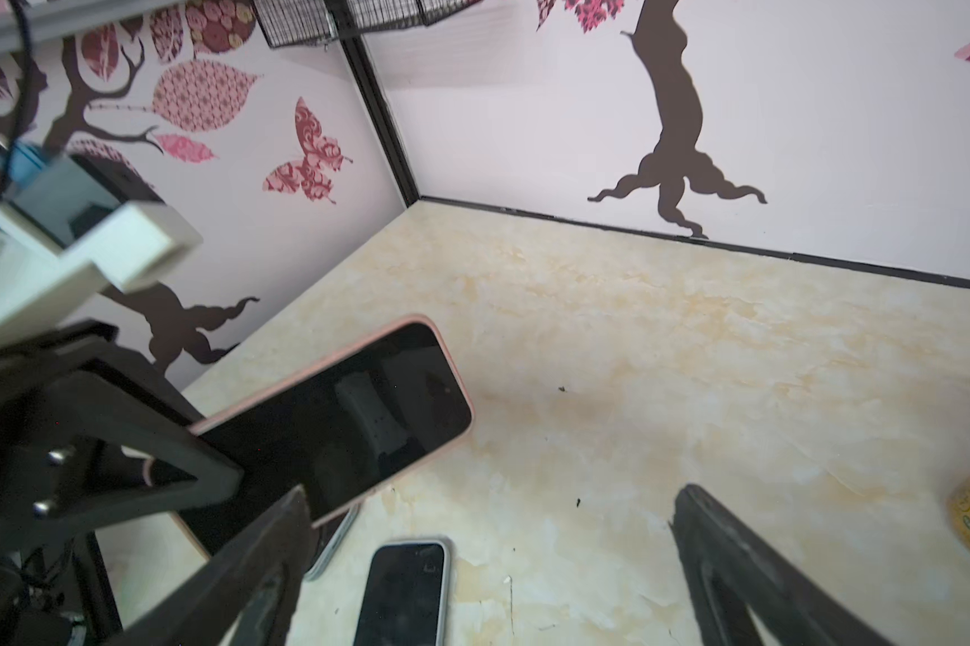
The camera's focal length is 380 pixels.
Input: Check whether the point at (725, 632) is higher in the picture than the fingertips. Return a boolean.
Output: false
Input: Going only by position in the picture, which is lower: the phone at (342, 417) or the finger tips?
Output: the finger tips
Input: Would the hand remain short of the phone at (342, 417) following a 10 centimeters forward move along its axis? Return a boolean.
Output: false
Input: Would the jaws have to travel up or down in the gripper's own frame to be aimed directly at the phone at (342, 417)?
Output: down
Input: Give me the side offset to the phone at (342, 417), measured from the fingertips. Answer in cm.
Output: left: 8 centimeters
